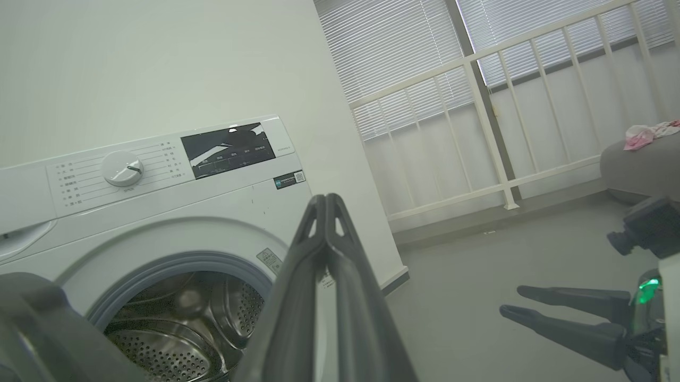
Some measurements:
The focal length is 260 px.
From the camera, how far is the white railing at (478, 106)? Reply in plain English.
It's about 5.3 feet away.
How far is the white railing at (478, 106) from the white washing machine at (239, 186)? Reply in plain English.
Best guess: 5.4 feet.
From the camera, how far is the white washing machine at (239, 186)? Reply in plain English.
Close to 1.6 feet.
